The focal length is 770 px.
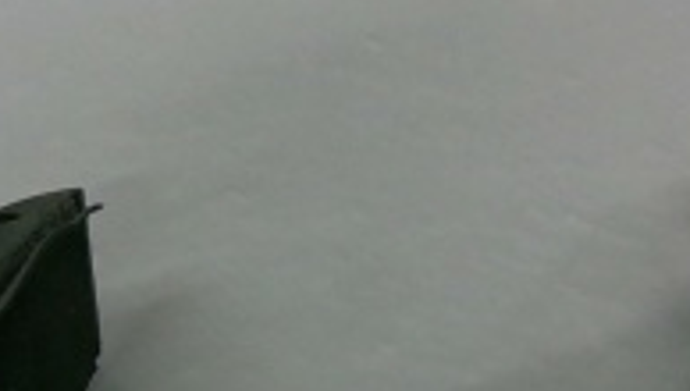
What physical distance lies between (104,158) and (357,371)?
0.051 meters

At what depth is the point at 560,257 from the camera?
10.8cm

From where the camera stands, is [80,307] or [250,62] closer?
[80,307]

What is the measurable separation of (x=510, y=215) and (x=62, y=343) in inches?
2.45

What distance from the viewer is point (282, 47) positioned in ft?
0.415

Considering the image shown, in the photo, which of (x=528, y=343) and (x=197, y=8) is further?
(x=197, y=8)

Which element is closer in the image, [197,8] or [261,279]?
[261,279]

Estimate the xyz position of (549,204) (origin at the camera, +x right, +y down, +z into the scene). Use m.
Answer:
(0.029, 0.001, 0.111)

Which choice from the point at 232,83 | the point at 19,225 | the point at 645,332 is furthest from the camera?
the point at 232,83

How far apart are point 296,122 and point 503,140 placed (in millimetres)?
32

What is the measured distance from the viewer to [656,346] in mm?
102

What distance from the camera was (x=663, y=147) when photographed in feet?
0.375

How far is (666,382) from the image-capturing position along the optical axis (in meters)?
0.100

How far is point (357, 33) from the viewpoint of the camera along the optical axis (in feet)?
0.415

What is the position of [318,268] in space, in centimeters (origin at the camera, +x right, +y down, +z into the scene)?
(-0.4, 1.0, 10.9)

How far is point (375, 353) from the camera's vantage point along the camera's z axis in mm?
104

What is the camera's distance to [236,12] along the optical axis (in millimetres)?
130

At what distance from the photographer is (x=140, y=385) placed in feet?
0.340

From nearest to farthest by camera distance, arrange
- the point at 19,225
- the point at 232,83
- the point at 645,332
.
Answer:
the point at 19,225 < the point at 645,332 < the point at 232,83

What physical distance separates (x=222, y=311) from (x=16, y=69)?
2.23 inches

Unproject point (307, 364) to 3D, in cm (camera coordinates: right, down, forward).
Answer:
(-0.5, 2.2, 10.4)
